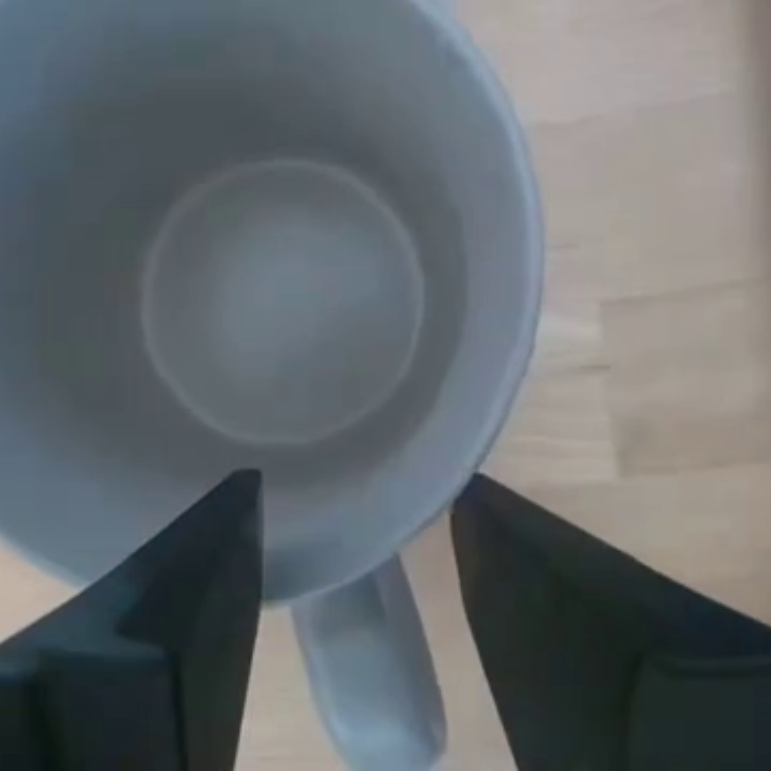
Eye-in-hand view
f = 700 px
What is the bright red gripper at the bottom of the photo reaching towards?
The gripper isn't bright red but dark, nearly black, and it is reaching towards a cup's rim and handle.
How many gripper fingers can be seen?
Two
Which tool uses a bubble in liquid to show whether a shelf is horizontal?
A spirit level
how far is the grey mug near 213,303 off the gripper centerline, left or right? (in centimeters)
left: 3.2 centimeters
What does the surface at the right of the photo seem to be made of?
It seems to be made of light-coloured wood.
